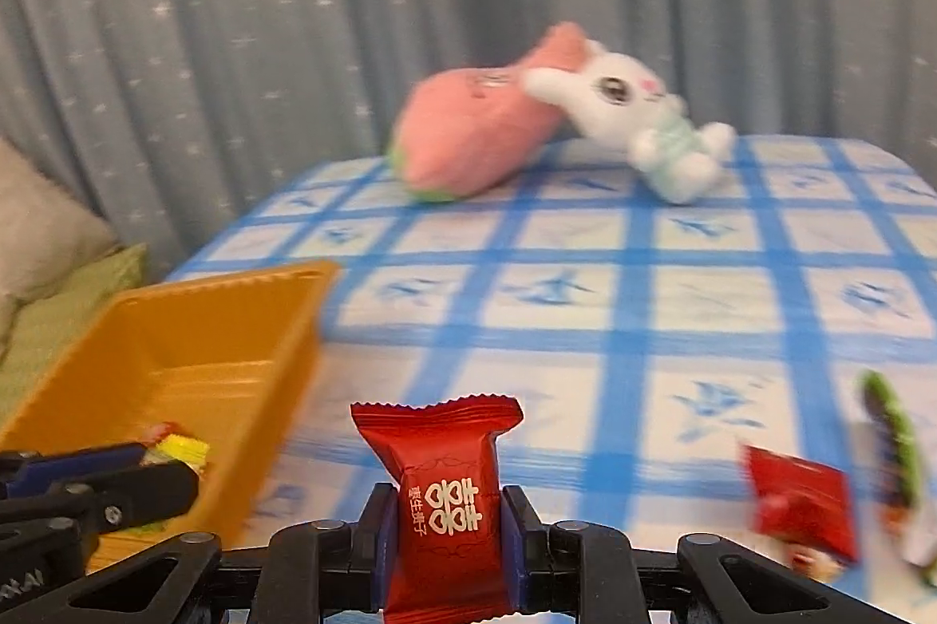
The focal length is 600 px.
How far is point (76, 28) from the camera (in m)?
0.859
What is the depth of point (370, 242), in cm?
56.5
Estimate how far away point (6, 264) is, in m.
0.892
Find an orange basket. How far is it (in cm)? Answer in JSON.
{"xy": [215, 357], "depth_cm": 44.2}
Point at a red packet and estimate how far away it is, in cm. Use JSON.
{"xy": [441, 451], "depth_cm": 14.0}
